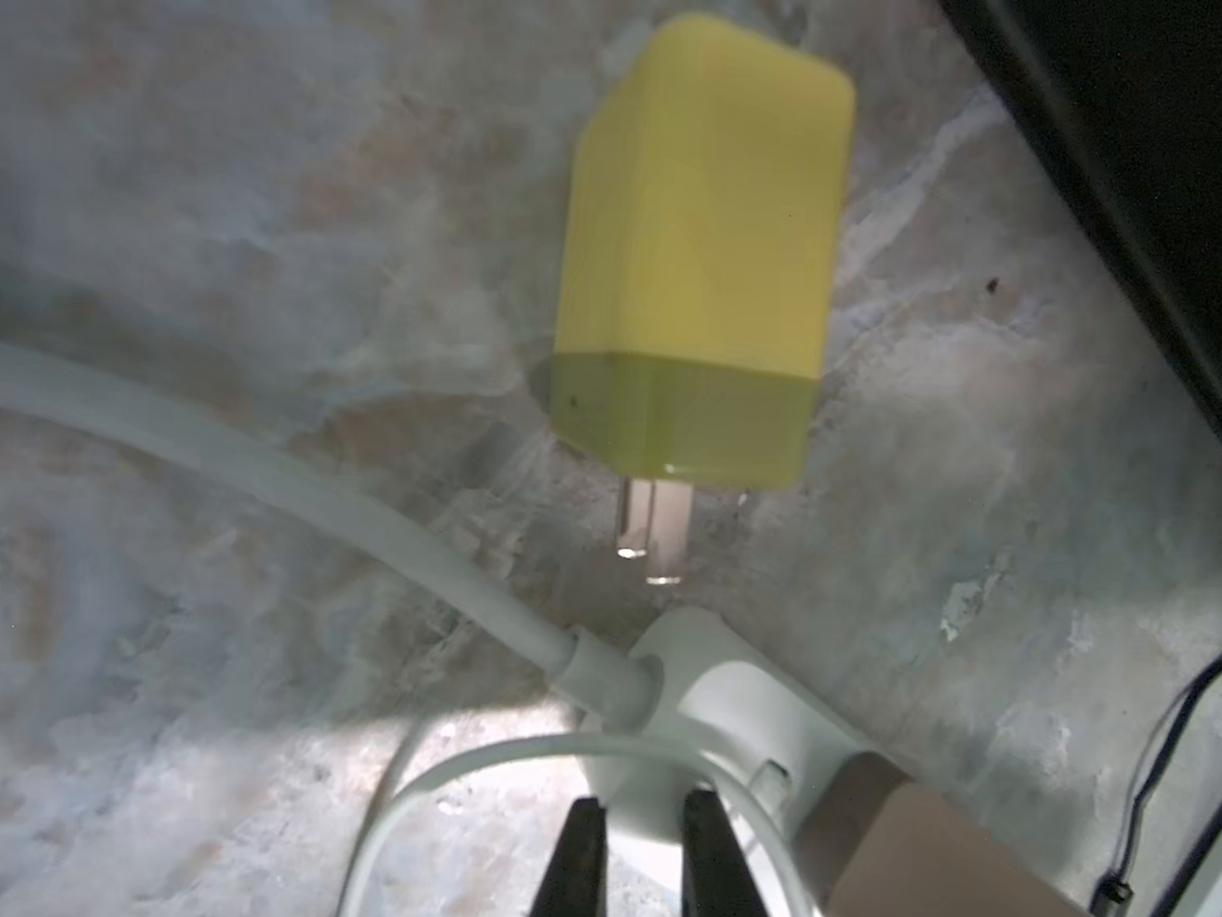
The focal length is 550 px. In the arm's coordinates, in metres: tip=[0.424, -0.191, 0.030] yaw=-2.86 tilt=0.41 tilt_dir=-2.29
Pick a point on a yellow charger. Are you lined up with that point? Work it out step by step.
Yellow charger: at (716, 142)
Going straight down, the gripper lands at: (636, 811)
Error right in the picture: about 0.003 m
Error up in the picture: about 0.094 m
Picture right, in the arm's axes = (cos(yaw), sin(yaw)) = (cos(-2.86), sin(-2.86)) = (-0.961, -0.278)
Picture up, in the arm's axes = (-sin(yaw), cos(yaw)) = (0.278, -0.961)
Move = error right * picture right + error up * picture up = 0.003 * (-0.961, -0.278) + 0.094 * (0.278, -0.961) = (0.023, -0.091) m
Target = tip + move = (0.424, -0.191) + (0.023, -0.091) = (0.447, -0.282) m
Distance to move = sqrt(0.023^2 + (-0.091)^2) = 0.094 m
Lined up (within 0.02 m)? 0.094 >= 0.02, so no
